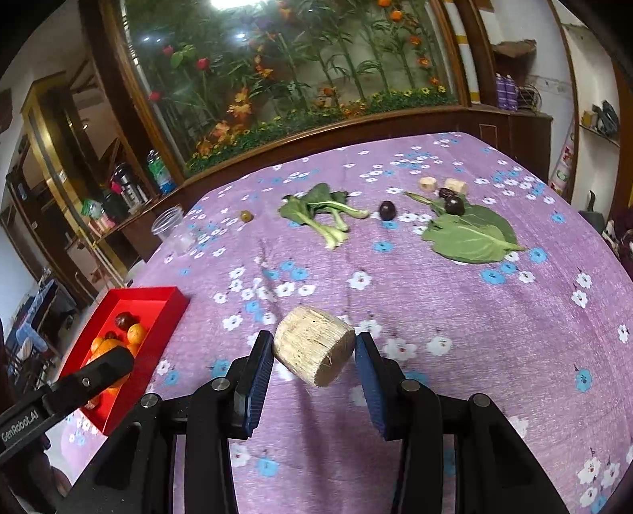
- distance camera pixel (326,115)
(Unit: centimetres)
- Depth: 118.9 centimetres.
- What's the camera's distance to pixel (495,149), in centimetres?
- 41.7 centimetres or so.
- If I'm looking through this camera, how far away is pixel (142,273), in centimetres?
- 46.1 centimetres or so.
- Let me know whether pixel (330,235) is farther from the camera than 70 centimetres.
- Nope
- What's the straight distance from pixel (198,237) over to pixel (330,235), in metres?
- Just about 0.327 metres.
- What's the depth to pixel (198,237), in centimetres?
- The depth is 49.7 centimetres.
